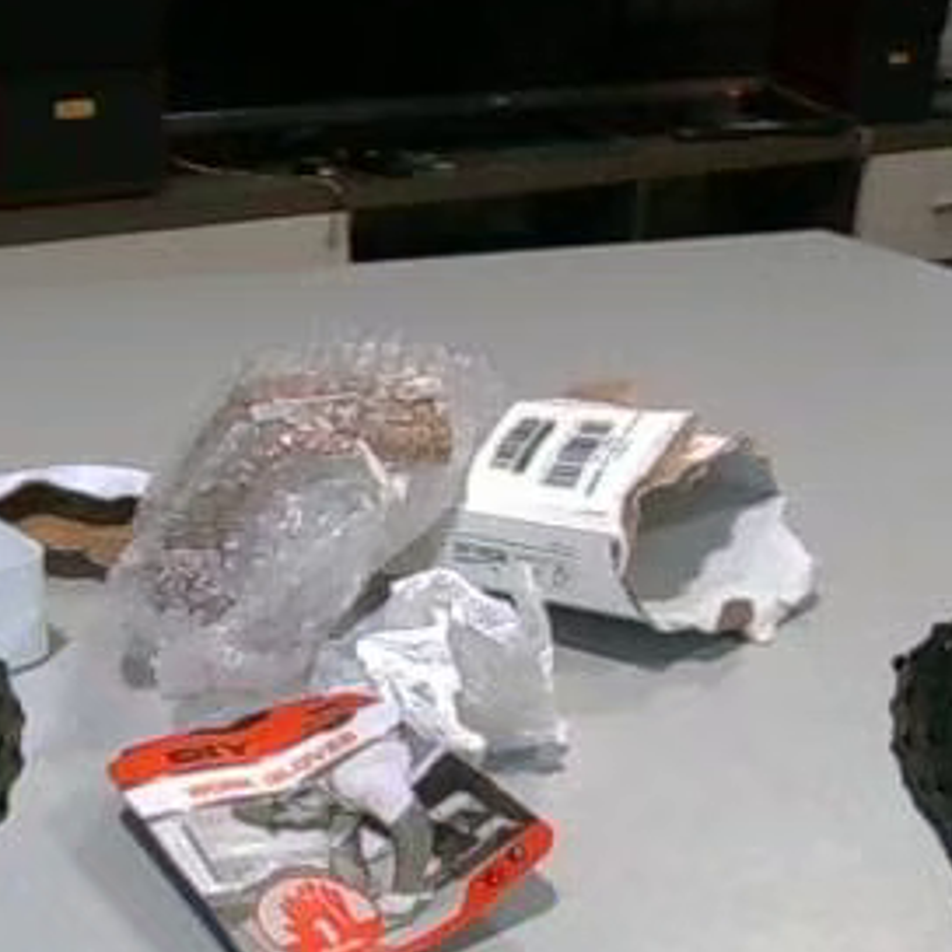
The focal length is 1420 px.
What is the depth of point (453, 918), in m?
0.27
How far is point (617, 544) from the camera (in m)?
0.37
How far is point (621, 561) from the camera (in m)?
0.37
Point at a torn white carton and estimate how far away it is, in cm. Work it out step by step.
Location: (642, 516)
Edge pixels: (471, 471), (805, 551)
Apparent span = sqrt((805 - 471)**2 + (551 - 471)**2) = 343 px
True span ~ 10.4 cm
Depth = focal length * true span / apparent span = 1420 * 10.4 / 343 = 43.1 cm
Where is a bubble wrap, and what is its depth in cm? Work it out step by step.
Location: (330, 453)
Edge pixels: (156, 682), (416, 348)
Apparent span = sqrt((416 - 156)**2 + (682 - 348)**2) = 423 px
True span ~ 12.0 cm
Depth = focal length * true span / apparent span = 1420 * 12.0 / 423 = 40.3 cm
